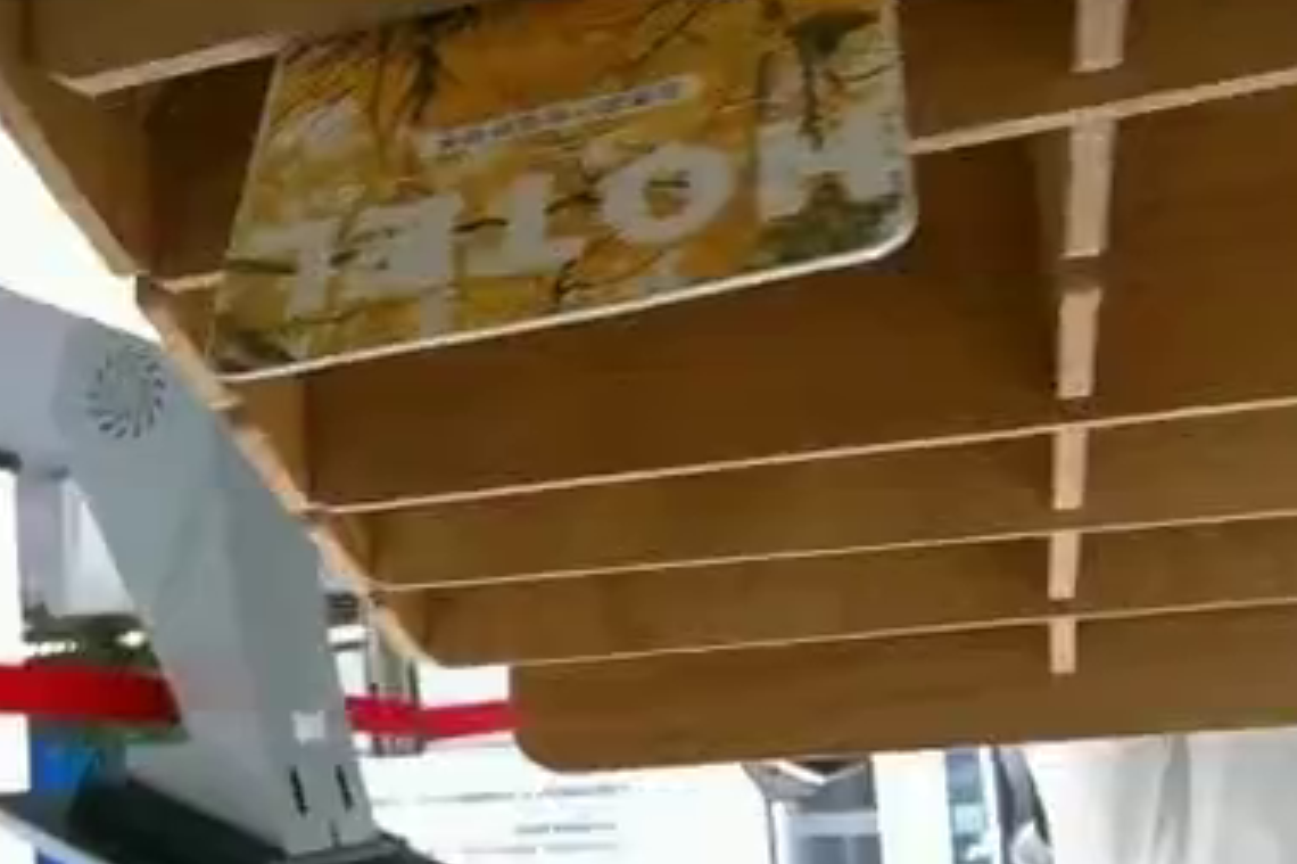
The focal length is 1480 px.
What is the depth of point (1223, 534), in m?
0.212
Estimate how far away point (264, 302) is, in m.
0.117
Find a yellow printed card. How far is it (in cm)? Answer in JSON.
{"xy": [585, 151], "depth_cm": 11.4}
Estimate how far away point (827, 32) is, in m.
0.111
